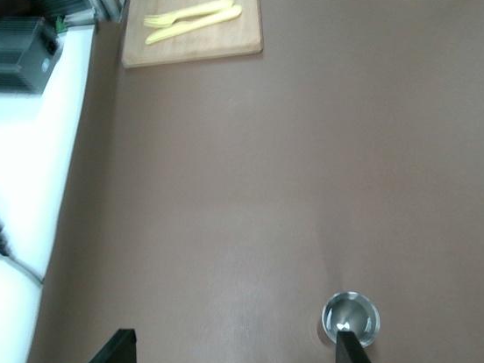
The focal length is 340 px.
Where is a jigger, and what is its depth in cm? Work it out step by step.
Pixel: (351, 316)
Opposite edges: (322, 314), (380, 323)
Apparent size = √((380 - 322)² + (323 - 314)²) = 59 px
Real size ≈ 6.6 cm
Distance = focal length · real size / apparent size = 340 · 6.6 / 59 = 38.0 cm
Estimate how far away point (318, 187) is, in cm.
47.0
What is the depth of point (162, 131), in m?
0.53
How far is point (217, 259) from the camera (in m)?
0.44
